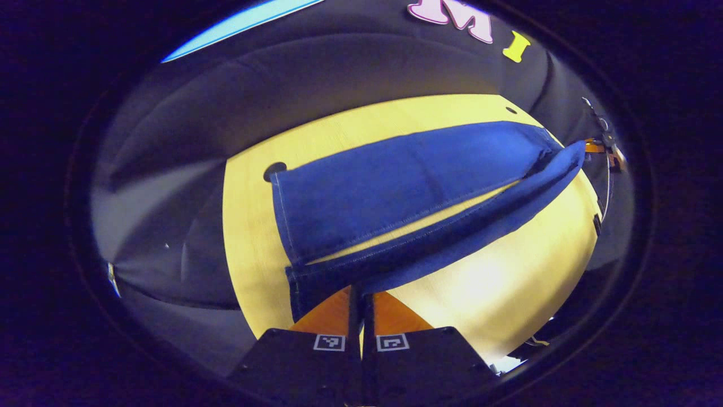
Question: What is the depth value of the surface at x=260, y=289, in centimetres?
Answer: It's 23.6cm away.

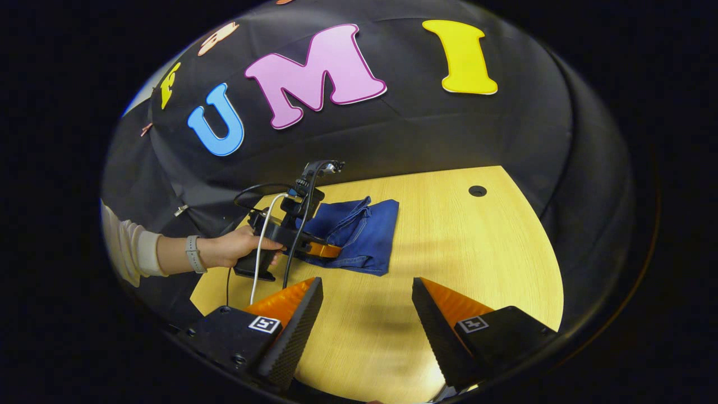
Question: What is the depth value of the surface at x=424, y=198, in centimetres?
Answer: It's 49.1cm away.

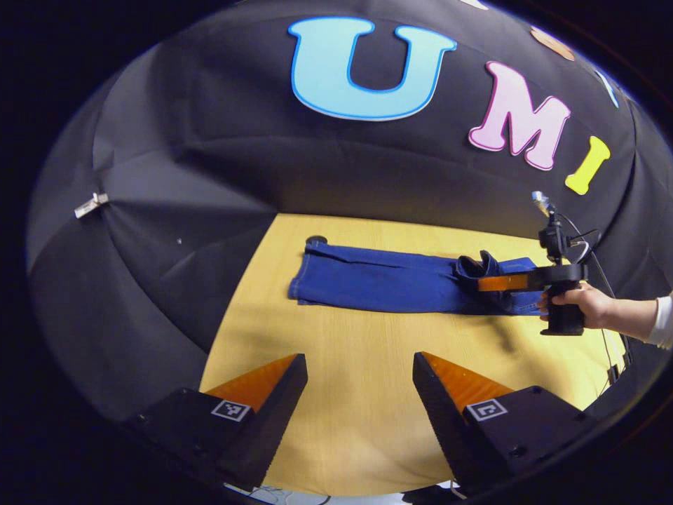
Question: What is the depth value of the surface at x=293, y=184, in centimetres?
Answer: It's 53.6cm away.

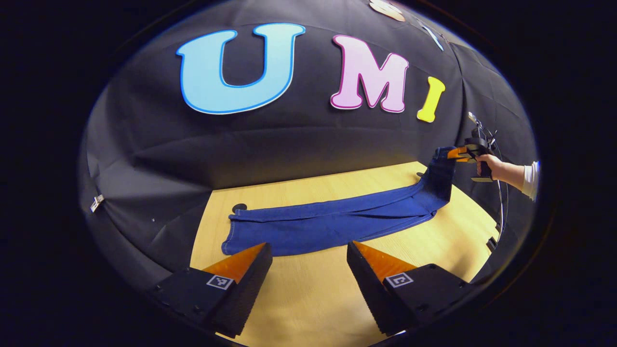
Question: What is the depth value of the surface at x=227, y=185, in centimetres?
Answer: It's 53.2cm away.

